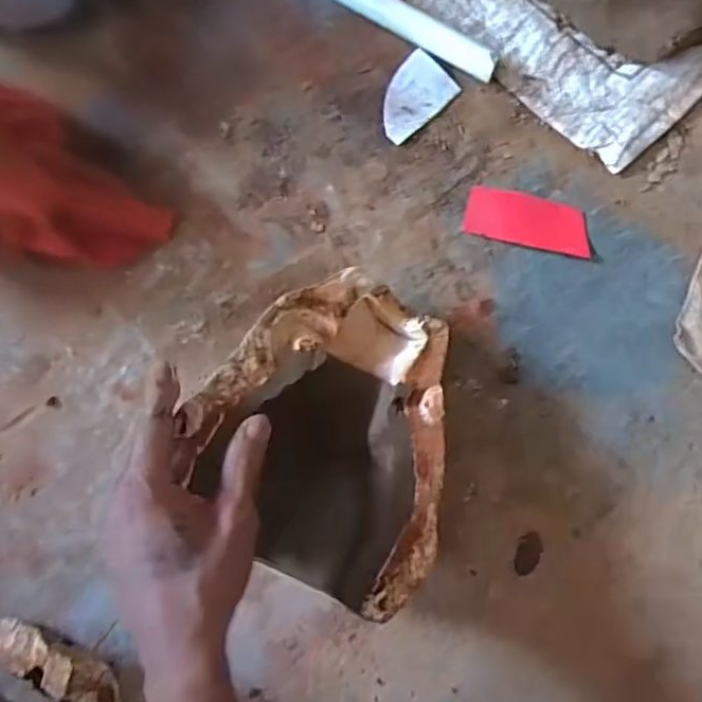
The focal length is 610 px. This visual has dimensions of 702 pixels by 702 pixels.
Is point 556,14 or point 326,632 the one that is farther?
point 556,14

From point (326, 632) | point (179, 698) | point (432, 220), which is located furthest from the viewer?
point (432, 220)

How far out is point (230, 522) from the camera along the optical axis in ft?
1.086

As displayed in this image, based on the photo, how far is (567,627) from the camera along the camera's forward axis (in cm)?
46.8

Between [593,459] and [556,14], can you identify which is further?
[556,14]

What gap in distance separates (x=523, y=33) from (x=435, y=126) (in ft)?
0.388

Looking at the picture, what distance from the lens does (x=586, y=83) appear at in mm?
537

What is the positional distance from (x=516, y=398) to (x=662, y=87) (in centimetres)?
30.8

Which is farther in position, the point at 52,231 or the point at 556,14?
the point at 556,14

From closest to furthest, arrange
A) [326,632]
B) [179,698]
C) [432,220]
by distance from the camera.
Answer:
1. [179,698]
2. [326,632]
3. [432,220]

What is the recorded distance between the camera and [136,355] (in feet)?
1.689

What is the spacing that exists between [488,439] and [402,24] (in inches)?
14.52

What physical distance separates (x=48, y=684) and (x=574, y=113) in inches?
23.35

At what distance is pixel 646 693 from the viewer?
1.501 feet

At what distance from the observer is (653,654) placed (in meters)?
0.461

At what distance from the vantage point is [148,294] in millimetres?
518

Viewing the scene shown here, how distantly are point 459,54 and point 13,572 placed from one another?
0.568m

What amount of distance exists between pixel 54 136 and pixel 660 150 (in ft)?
1.682

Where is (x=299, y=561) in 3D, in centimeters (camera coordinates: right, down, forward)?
(-3.8, 15.6, 44.8)

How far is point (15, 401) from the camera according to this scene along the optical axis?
1.646 feet

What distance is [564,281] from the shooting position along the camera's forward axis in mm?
510

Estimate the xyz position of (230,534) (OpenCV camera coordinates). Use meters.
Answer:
(-0.065, 0.099, 0.328)

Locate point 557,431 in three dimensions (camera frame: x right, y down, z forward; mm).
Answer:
(171, 66, 490)
